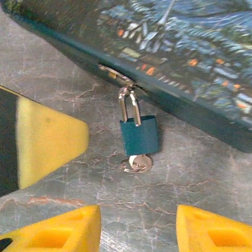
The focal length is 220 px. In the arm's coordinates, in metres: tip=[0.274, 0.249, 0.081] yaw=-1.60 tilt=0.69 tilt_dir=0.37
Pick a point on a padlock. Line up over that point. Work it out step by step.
Padlock: pixel (139, 135)
Spot straight below the gripper: (167, 197)
Offset right in the picture ≈ -0.013 m
Offset up in the picture ≈ 0.042 m
Picture right, in the arm's axes = (cos(yaw), sin(yaw)) = (cos(-1.60), sin(-1.60)) = (-0.029, -1.000)
Picture up, in the arm's axes = (-sin(yaw), cos(yaw)) = (1.000, -0.029)
Move = offset right × picture right + offset up × picture up = -0.013 × (-0.029, -1.000) + 0.042 × (1.000, -0.029) = (0.042, 0.012) m
Target = tip + move = (0.274, 0.249) + (0.042, 0.012) = (0.316, 0.261) m
Distance to move = √(0.042² + 0.012²) = 0.044 m
Already lined up (within 0.02 m)? 0.044 ≥ 0.02, so no
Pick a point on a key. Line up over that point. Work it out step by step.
Key: pixel (139, 163)
Spot straight below the gripper: (167, 197)
Offset right in the picture ≈ -0.020 m
Offset up in the picture ≈ 0.024 m
Picture right, in the arm's axes = (cos(yaw), sin(yaw)) = (cos(-1.60), sin(-1.60)) = (-0.029, -1.000)
Picture up, in the arm's axes = (-sin(yaw), cos(yaw)) = (1.000, -0.029)
Move = offset right × picture right + offset up × picture up = -0.020 × (-0.029, -1.000) + 0.024 × (1.000, -0.029) = (0.025, 0.019) m
Target = tip + move = (0.274, 0.249) + (0.025, 0.019) = (0.299, 0.268) m
Distance to move = √(0.025² + 0.019²) = 0.031 m
Already lined up (within 0.02 m)? 0.031 ≥ 0.02, so no
